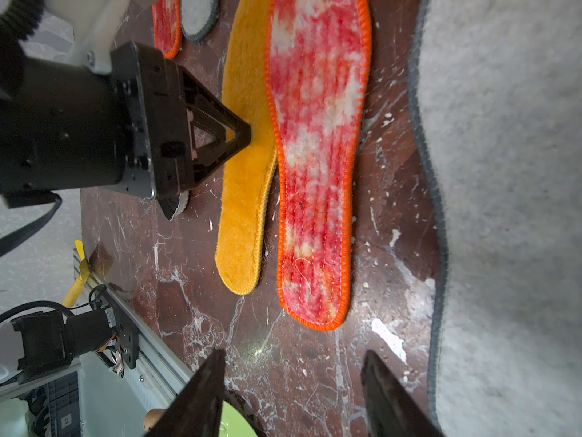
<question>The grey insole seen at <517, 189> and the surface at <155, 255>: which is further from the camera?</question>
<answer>the surface at <155, 255></answer>
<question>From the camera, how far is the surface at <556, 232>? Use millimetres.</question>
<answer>99 millimetres</answer>
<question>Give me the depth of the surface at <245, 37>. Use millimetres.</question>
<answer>199 millimetres</answer>
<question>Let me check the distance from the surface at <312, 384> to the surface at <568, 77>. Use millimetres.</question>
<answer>213 millimetres</answer>
